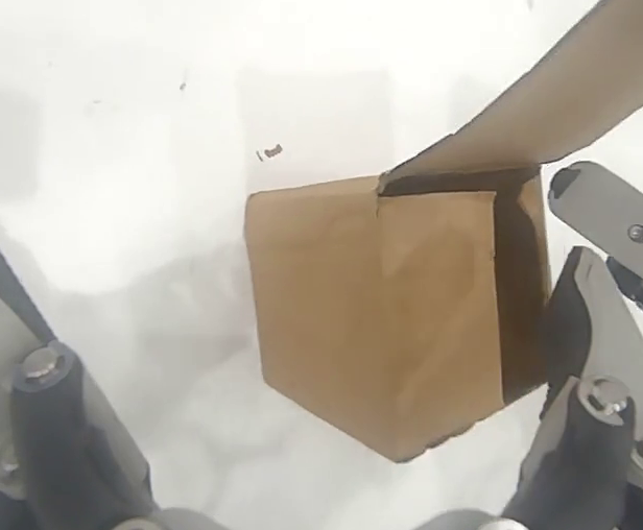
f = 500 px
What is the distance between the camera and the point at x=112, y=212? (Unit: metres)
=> 0.174
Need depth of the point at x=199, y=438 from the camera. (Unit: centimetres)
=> 19.8
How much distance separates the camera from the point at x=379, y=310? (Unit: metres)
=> 0.137
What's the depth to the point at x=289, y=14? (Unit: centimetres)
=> 20.7
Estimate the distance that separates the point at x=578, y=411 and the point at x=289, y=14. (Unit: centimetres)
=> 18.9
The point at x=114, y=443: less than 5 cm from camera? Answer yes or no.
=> No
